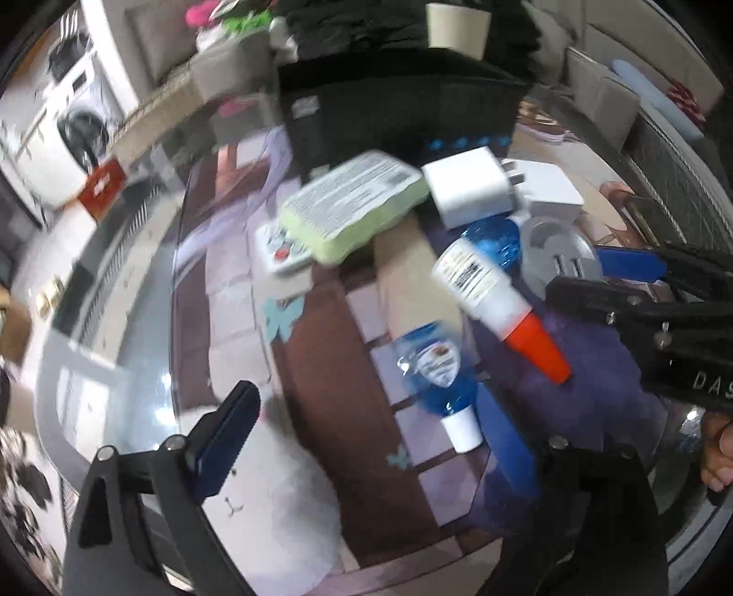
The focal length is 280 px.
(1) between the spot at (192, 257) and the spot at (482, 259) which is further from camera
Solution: spot at (192, 257)
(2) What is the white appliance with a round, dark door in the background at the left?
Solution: It is a washing machine.
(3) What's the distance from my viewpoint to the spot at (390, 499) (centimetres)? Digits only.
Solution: 9.9
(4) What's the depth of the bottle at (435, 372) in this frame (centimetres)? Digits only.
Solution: 10.4
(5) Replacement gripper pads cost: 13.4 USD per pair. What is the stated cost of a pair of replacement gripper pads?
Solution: 13.4 USD
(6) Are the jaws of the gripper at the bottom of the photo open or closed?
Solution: They are open.
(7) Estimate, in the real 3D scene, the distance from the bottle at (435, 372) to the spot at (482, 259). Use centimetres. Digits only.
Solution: 5.8
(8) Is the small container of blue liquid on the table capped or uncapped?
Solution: It is capped.
